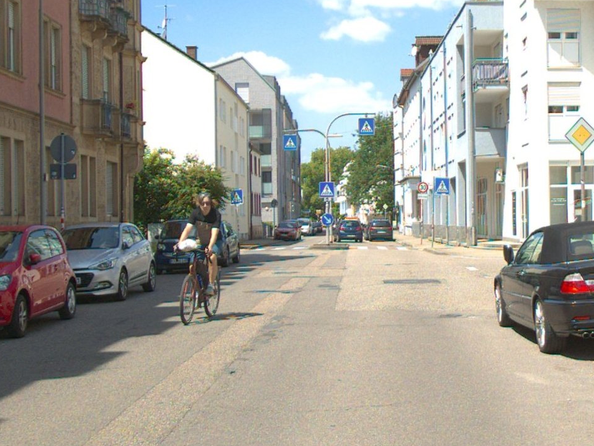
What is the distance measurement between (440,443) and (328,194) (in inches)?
1708

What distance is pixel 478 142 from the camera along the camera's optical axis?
45270 mm

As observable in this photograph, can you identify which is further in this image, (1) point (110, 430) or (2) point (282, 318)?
(2) point (282, 318)

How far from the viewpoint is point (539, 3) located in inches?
1540

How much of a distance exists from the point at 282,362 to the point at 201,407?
7.69 feet

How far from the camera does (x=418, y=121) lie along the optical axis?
71673 mm

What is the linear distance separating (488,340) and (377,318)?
2988mm

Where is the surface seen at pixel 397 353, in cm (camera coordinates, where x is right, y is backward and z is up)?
(112, -1109, -138)

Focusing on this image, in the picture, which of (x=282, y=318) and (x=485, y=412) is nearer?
(x=485, y=412)

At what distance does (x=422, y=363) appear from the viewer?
10.4m

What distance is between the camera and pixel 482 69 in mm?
43874

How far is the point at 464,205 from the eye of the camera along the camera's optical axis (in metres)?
49.3

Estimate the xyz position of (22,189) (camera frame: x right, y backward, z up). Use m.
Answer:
(-7.00, -26.27, 0.83)

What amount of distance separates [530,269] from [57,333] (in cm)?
663

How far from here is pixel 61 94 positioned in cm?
2954

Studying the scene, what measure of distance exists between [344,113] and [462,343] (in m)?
38.2

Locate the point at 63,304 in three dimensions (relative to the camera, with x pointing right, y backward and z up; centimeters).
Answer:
(-358, -1572, -118)

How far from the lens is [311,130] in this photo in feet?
184

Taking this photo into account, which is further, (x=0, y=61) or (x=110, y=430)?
(x=0, y=61)

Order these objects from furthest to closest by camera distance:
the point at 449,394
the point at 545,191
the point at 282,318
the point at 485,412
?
1. the point at 545,191
2. the point at 282,318
3. the point at 449,394
4. the point at 485,412

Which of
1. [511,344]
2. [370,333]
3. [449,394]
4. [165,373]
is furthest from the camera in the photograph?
[370,333]

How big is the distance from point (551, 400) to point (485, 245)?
35363mm

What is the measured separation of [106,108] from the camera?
32.8 meters
